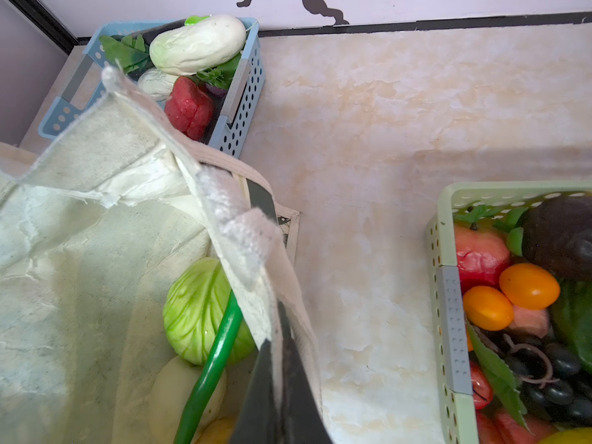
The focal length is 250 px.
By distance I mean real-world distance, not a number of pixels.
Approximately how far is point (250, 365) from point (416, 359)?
0.16 meters

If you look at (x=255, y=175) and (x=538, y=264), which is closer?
(x=255, y=175)

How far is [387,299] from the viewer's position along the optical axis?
0.28 metres

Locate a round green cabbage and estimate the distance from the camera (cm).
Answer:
[198,311], 21.3 cm

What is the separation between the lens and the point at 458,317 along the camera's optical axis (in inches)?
7.48

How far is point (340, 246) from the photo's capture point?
0.30m

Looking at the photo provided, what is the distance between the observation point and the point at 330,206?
12.43 inches

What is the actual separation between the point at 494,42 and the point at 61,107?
2.040 ft

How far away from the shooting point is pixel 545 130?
30.0 centimetres

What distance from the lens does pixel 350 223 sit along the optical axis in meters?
0.31

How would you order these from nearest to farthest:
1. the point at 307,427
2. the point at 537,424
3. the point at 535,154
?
the point at 307,427 → the point at 537,424 → the point at 535,154

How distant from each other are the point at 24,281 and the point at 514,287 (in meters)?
0.38

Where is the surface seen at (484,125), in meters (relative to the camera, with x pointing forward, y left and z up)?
(0.313, -0.227, 0.110)

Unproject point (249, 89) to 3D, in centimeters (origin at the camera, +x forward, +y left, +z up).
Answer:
(34.2, 6.8, 17.7)

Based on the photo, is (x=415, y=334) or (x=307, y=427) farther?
(x=415, y=334)

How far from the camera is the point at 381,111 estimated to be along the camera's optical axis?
1.119 feet

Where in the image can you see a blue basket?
(240, 111)

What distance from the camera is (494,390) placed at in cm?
20.9

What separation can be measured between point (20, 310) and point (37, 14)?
662 mm
